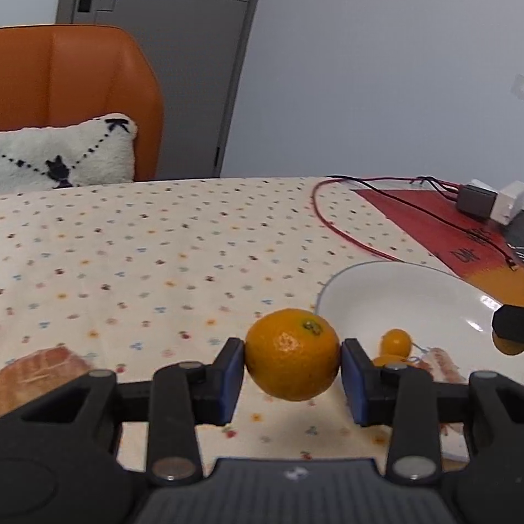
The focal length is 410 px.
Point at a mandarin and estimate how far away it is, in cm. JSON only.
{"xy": [292, 354], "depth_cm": 14.0}
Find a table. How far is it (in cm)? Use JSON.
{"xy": [90, 235], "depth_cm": 35.1}
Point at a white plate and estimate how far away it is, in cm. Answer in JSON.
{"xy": [415, 290], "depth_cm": 35.6}
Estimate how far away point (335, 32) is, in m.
1.279
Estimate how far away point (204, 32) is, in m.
1.631
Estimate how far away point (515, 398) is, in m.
0.083
